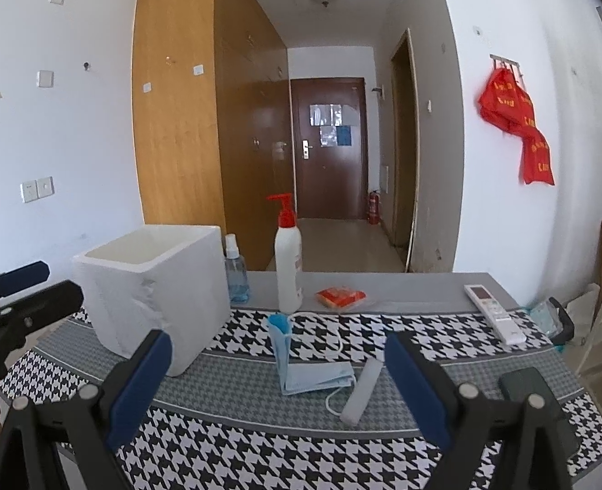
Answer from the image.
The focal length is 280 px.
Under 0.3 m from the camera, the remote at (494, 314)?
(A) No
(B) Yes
A
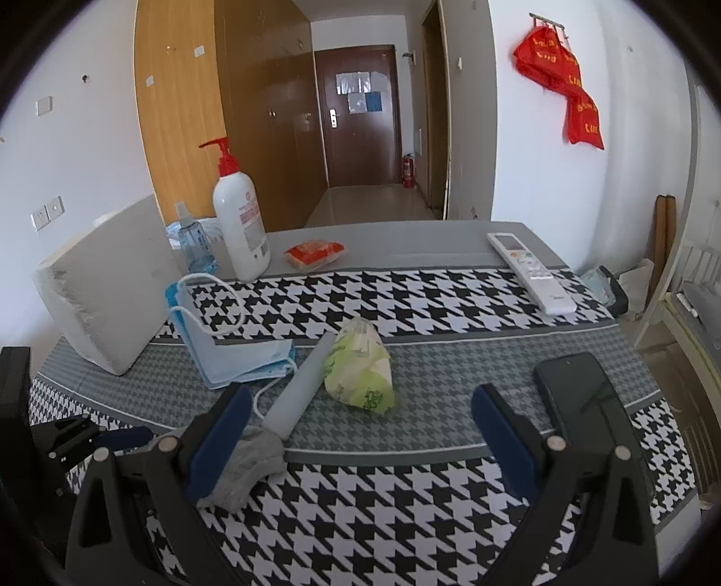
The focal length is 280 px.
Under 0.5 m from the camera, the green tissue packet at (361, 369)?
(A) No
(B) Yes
B
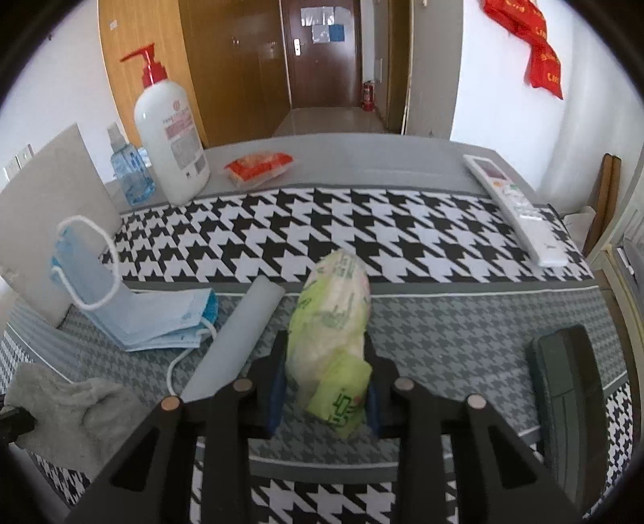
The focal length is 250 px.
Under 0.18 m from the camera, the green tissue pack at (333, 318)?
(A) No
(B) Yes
B
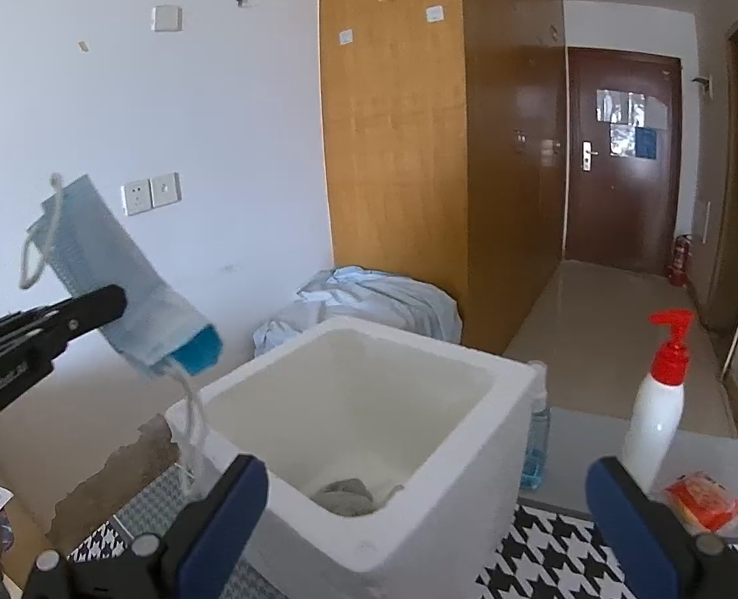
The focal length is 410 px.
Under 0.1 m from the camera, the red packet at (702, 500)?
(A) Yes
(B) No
B
